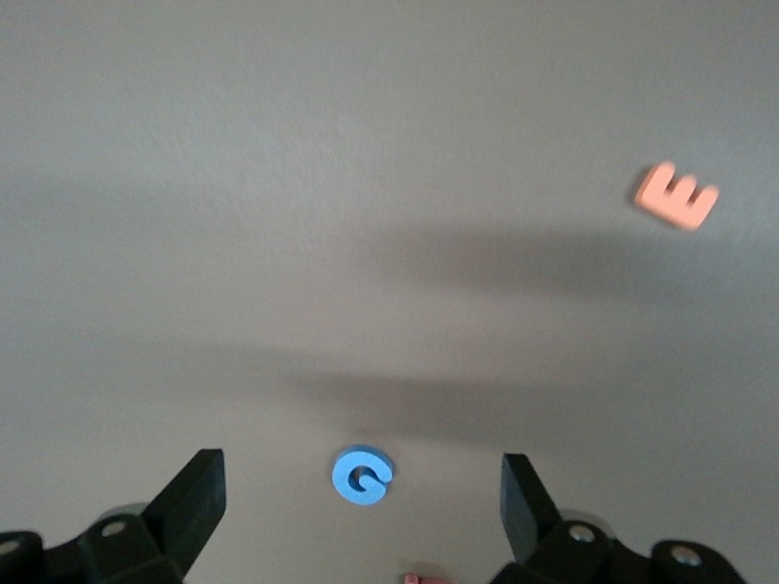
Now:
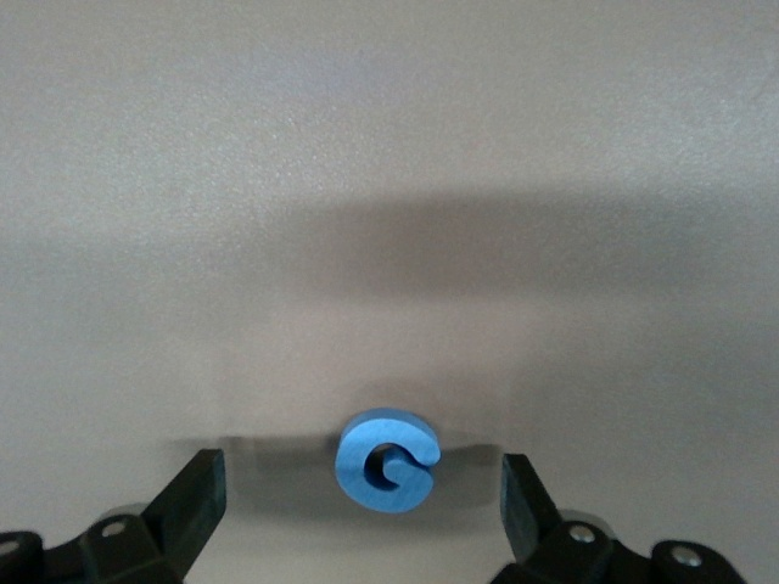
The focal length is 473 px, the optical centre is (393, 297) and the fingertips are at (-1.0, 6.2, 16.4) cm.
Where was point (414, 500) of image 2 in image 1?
[374, 498]
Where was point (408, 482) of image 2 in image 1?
[372, 488]
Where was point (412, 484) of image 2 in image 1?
[374, 490]
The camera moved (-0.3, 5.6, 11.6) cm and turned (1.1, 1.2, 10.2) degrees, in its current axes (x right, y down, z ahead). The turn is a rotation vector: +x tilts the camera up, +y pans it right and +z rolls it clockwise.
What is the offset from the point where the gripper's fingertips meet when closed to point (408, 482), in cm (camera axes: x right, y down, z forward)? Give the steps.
Same point in image 1: (372, 488)
Lens distortion: small, but the shift is too small to rely on once the turn is undone
Estimated depth ≈ 14.5 cm
Right of the camera = (x − centre x) × depth / focal length = (408 − 393) × 14.5 / 473 = 0.5 cm
Down from the camera = (y − centre y) × depth / focal length = (482 − 297) × 14.5 / 473 = 5.7 cm
Offset = (right, down, depth) − fingertips = (0.5, 5.7, 14.5) − (-1.0, 6.2, 16.4) = (1.5, -0.5, -1.9) cm
Would the fingertips close on that exact spot? yes
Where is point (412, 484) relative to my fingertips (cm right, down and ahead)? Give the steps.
Same point in image 1: (374, 490)
Lens distortion: small
With the camera's turn undone = (374, 490) rotated by (-1.1, -1.2, -10.2) degrees = (400, 502)
Disparity in y = 502 − 484 = 18 px
Pixels from centre = 502 − 297 = 205 px
Depth = (focal length × move down − pixels from centre × move ahead) / disparity = (473 × 5.6 − 205 × 11.6) / 18 = (2648.8 − 2378) / 18 = 270.8 / 18 = 15.0 cm
Right of the camera = (x − centre x) × depth / focal length = (412 − 393) × 15.0 / 473 = 0.6 cm
Down from the camera = (y − centre y) × depth / focal length = (484 − 297) × 15.0 / 473 = 5.9 cm
Offset = (right, down, depth) − fingertips = (0.6, 5.9, 15.0) − (-1.0, 6.2, 16.4) = (1.6, -0.3, -1.4) cm
Would the fingertips close on that exact spot? yes
